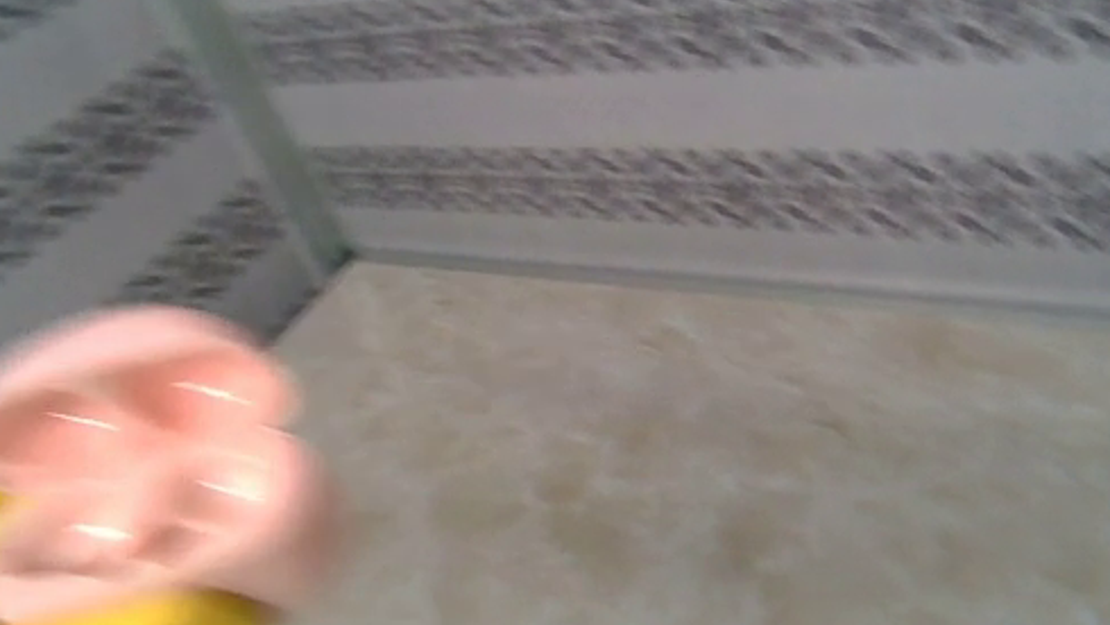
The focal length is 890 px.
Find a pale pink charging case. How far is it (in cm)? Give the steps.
Pixel: (125, 424)
Endpoints: (119, 310), (139, 593)
Apparent size = sqrt((139 - 119)^2 + (593 - 310)^2) = 284 px
Physical size ≈ 3.9 cm
Depth = focal length * physical size / apparent size = 890 * 3.9 / 284 = 12.2 cm
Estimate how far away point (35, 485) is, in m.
0.13
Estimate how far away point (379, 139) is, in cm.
80.3
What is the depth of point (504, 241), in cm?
82.5
